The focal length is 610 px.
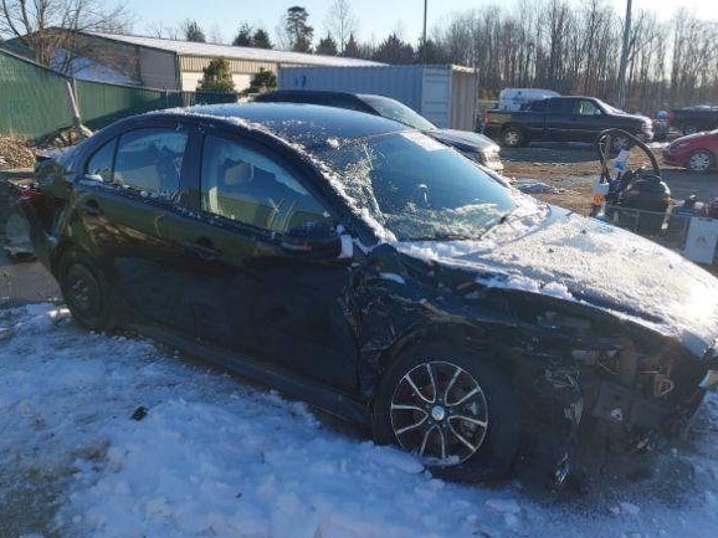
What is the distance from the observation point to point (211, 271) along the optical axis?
11.5 ft

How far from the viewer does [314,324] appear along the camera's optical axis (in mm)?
3140

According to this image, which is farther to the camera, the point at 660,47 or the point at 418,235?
the point at 660,47

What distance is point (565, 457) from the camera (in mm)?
2649

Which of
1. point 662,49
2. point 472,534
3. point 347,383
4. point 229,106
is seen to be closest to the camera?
point 472,534

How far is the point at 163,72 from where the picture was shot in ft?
106

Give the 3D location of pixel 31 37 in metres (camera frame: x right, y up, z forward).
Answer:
(-11.35, 8.02, 21.47)

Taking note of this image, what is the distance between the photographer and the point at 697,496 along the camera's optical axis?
2.80 m

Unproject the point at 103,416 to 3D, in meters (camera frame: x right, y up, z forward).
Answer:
(-1.40, -0.81, 3.40)

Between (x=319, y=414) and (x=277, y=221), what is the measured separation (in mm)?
1099

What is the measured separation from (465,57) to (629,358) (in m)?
73.3

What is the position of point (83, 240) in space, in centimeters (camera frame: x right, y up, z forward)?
(-191, 20, 430)

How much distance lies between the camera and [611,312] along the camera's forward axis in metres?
2.58

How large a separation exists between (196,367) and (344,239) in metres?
1.65

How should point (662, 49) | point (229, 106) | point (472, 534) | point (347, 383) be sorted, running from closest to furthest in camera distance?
point (472, 534) < point (347, 383) < point (229, 106) < point (662, 49)

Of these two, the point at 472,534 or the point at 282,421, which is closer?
the point at 472,534

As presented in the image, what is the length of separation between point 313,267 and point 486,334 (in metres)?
0.95

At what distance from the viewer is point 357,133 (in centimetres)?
382

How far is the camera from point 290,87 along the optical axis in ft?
70.3

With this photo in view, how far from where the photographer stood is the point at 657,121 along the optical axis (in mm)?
29814

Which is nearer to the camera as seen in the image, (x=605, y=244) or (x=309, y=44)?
(x=605, y=244)

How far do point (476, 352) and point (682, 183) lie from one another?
13314 millimetres

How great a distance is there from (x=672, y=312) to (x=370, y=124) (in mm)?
2228
